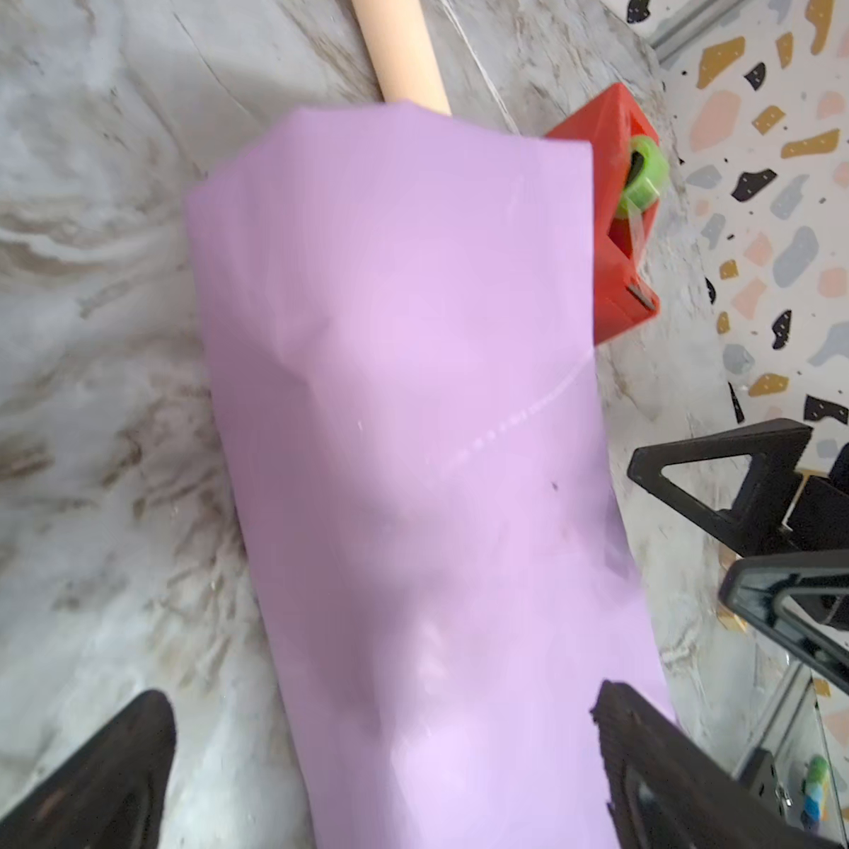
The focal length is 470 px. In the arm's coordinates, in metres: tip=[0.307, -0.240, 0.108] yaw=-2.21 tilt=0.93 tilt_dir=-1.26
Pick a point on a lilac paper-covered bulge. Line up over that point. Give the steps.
Lilac paper-covered bulge: at (464, 305)
Going straight down, the gripper lands at: (212, 659)
Gap right in the picture: about 0.024 m
Gap up in the picture: about 0.092 m
Picture right, in the arm's axes = (cos(yaw), sin(yaw)) = (cos(-2.21), sin(-2.21)) = (-0.597, -0.803)
Picture up, in the arm's axes = (-sin(yaw), cos(yaw)) = (0.803, -0.597)
Move = gap right * picture right + gap up * picture up = 0.024 * (-0.597, -0.803) + 0.092 * (0.803, -0.597) = (0.060, -0.074) m
New position = tip + move = (0.307, -0.240) + (0.060, -0.074) = (0.367, -0.314) m
Length of the move = sqrt(0.060^2 + (-0.074)^2) = 0.095 m
Already lined up (within 0.02 m)? 0.095 >= 0.02, so no
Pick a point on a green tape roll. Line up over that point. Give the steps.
Green tape roll: at (648, 175)
Going straight down, the gripper lands at: (212, 659)
Gap right in the picture: about 0.222 m
Gap up in the picture: about 0.253 m
Picture right, in the arm's axes = (cos(yaw), sin(yaw)) = (cos(-2.21), sin(-2.21)) = (-0.597, -0.803)
Picture up, in the arm's axes = (-sin(yaw), cos(yaw)) = (0.803, -0.597)
Move = gap right * picture right + gap up * picture up = 0.222 * (-0.597, -0.803) + 0.253 * (0.803, -0.597) = (0.071, -0.329) m
New position = tip + move = (0.307, -0.240) + (0.071, -0.329) = (0.378, -0.569) m
Length of the move = sqrt(0.071^2 + (-0.329)^2) = 0.337 m
Already lined up (within 0.02 m)? 0.337 >= 0.02, so no
